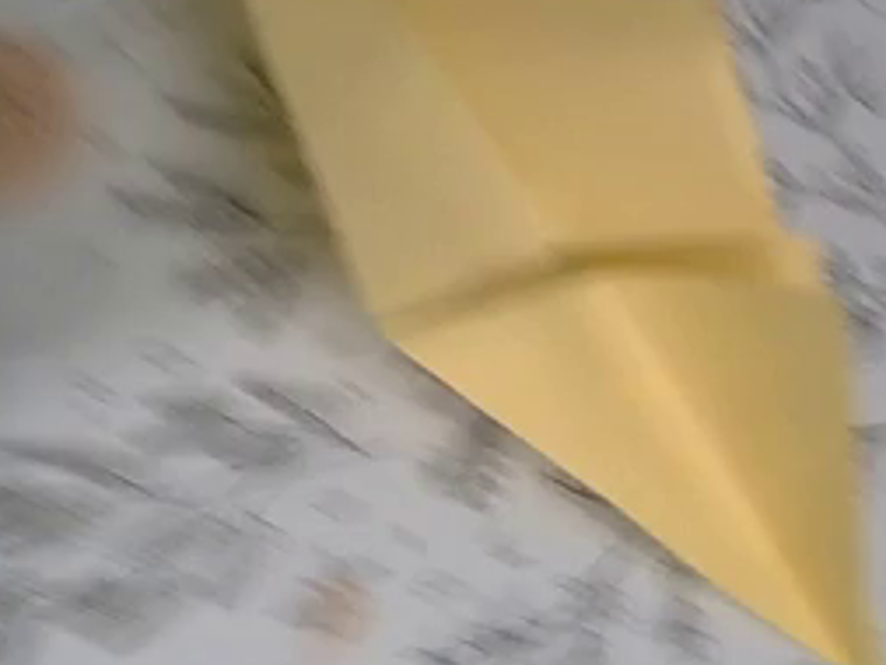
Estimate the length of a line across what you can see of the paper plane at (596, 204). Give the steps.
Physical size: about 7.6 cm
Edge pixels: (356, 286), (757, 150)
Size in the image = sqrt((757 - 356)^2 + (286 - 150)^2) = 423 px
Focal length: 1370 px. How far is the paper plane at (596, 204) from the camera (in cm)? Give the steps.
Distance from the camera = focal length * physical size / size in the image = 1370 * 7.6 / 423 = 24.6 cm
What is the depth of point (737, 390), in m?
0.258
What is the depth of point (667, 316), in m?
0.257
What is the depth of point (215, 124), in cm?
23.5
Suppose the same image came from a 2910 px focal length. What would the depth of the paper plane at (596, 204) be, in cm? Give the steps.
Distance from the camera = focal length * physical size / size in the image = 2910 * 7.6 / 423 = 52.3 cm
